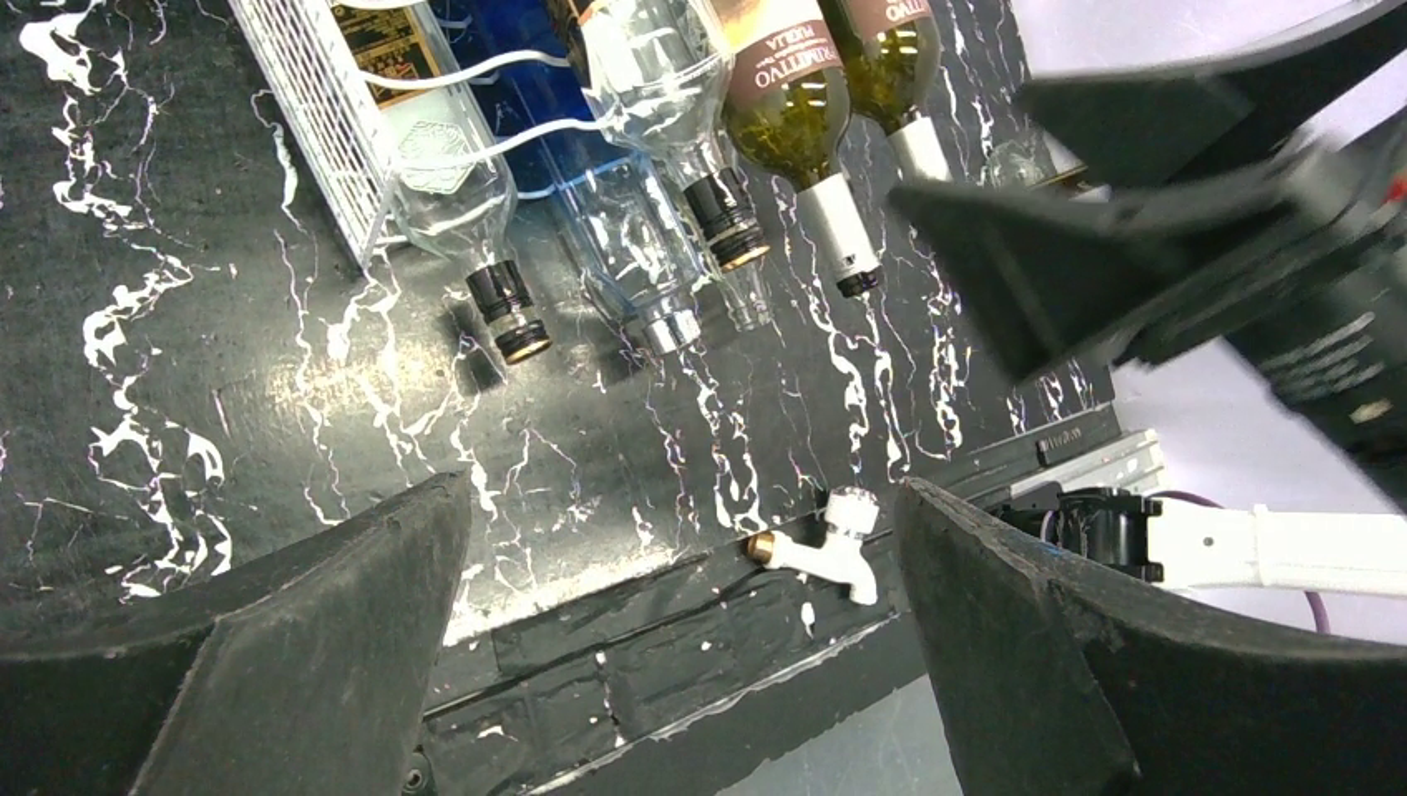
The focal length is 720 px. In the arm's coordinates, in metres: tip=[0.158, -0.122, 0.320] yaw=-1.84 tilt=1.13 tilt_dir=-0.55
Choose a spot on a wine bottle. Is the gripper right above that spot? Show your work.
Wine bottle: pixel (881, 82)
Where the gripper would land: (413, 516)
Offset right in the picture ≈ 0.228 m
Offset up in the picture ≈ 0.262 m
Picture right, in the arm's axes = (cos(yaw), sin(yaw)) = (cos(-1.84), sin(-1.84)) = (-0.266, -0.964)
Picture up, in the arm's axes = (-sin(yaw), cos(yaw)) = (0.964, -0.266)
Move = offset right × picture right + offset up × picture up = 0.228 × (-0.266, -0.964) + 0.262 × (0.964, -0.266) = (0.192, -0.289) m
Target = tip + move = (0.158, -0.122) + (0.192, -0.289) = (0.350, -0.411) m
Distance to move = √(0.192² + (-0.289)²) = 0.347 m
Lined up (within 0.02 m)? 0.347 ≥ 0.02, so no
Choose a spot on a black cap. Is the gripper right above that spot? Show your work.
Black cap: pixel (861, 282)
Where the gripper would land: (413, 516)
Offset right in the picture ≈ 0.212 m
Offset up in the picture ≈ 0.133 m
Picture right, in the arm's axes = (cos(yaw), sin(yaw)) = (cos(-1.84), sin(-1.84)) = (-0.266, -0.964)
Picture up, in the arm's axes = (-sin(yaw), cos(yaw)) = (0.964, -0.266)
Move = offset right × picture right + offset up × picture up = 0.212 × (-0.266, -0.964) + 0.133 × (0.964, -0.266) = (0.072, -0.240) m
Target = tip + move = (0.158, -0.122) + (0.072, -0.240) = (0.230, -0.362) m
Distance to move = √(0.072² + (-0.240)²) = 0.251 m
Lined up (within 0.02 m)? 0.251 ≥ 0.02, so no
